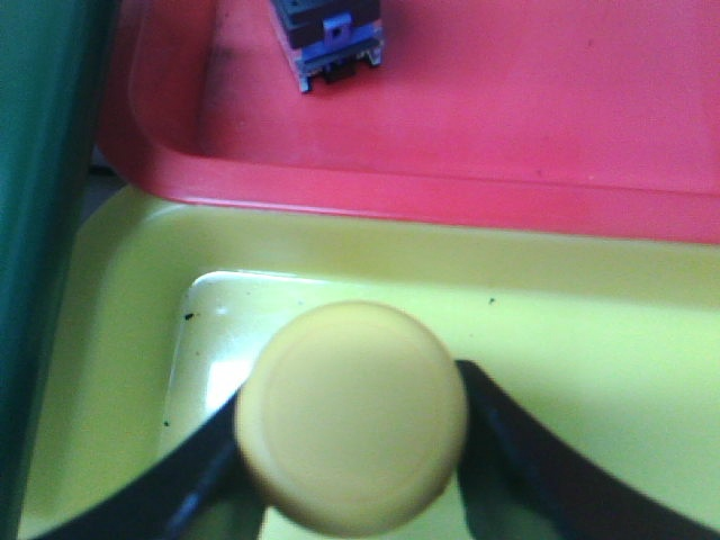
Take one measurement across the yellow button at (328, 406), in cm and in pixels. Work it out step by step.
True size ≈ 3.4 cm
Edges: (255, 367), (451, 471)
Apparent size = √((451 - 255)² + (471 - 367)²) = 222 px
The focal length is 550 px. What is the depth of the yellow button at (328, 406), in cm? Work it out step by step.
Depth = focal length · true size / apparent size = 550 · 3.4 / 222 = 8.4 cm
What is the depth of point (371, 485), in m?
0.081
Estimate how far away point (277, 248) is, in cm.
16.6
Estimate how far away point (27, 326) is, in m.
0.111
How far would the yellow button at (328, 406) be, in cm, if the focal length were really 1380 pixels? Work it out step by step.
Depth = focal length · true size / apparent size = 1380 · 3.4 / 222 = 21.1 cm
